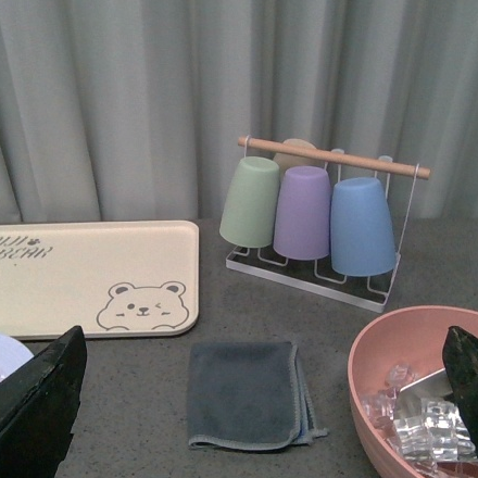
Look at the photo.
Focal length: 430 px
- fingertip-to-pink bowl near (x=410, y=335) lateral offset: 18 centimetres to the right.
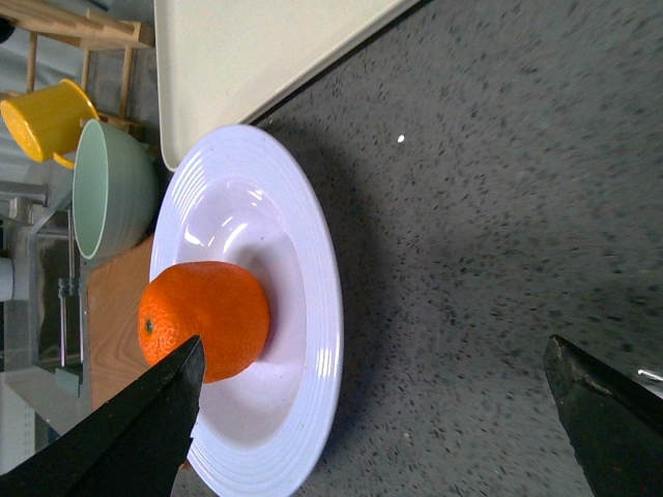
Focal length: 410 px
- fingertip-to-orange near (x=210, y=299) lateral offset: 7 centimetres to the left.
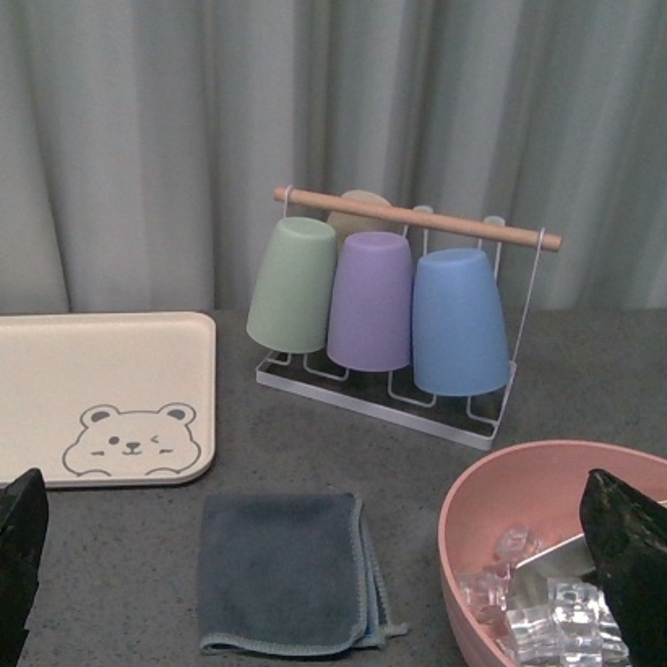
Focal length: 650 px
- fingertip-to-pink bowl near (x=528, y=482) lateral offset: 17 centimetres to the right.
